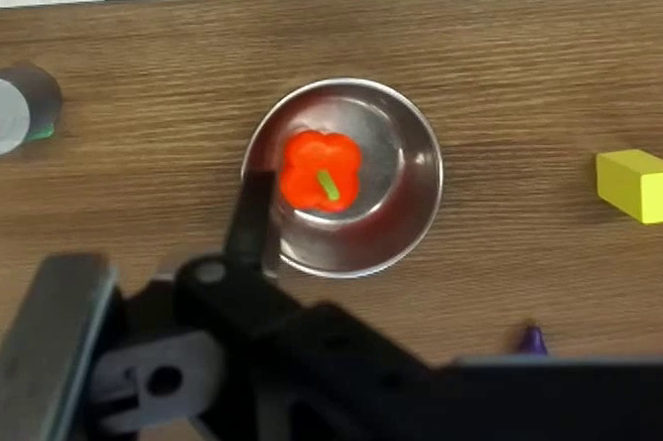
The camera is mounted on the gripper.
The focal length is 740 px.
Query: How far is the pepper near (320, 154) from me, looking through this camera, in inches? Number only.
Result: 17.5
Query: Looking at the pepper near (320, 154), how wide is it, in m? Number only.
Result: 0.046
